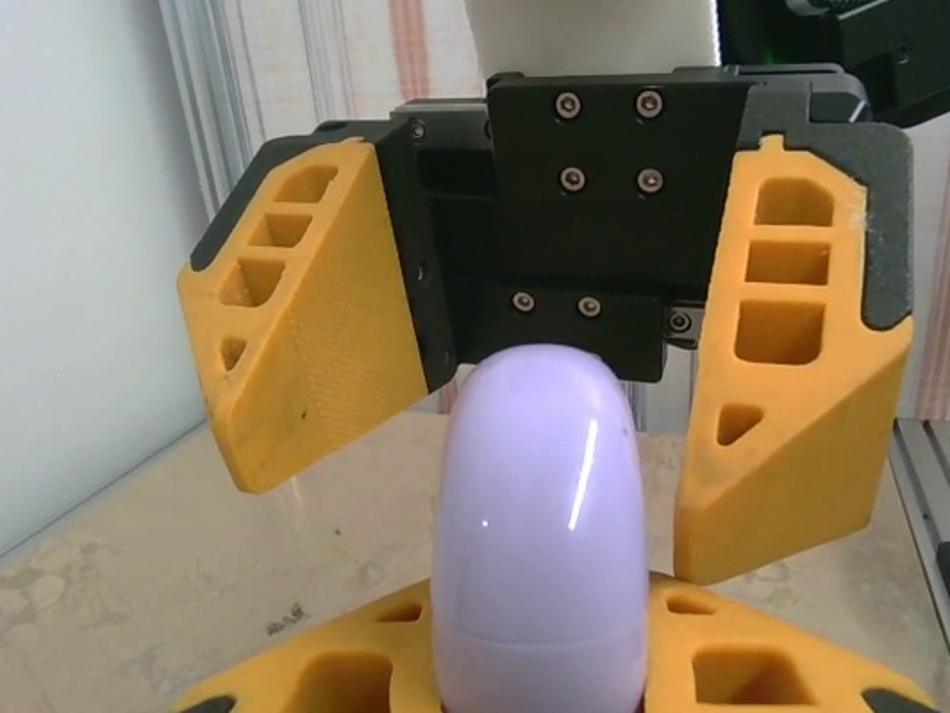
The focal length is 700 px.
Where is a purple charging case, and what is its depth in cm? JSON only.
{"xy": [541, 556], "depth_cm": 5.7}
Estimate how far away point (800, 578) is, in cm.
50.0
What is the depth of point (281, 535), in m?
0.585
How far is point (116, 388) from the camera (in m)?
0.769
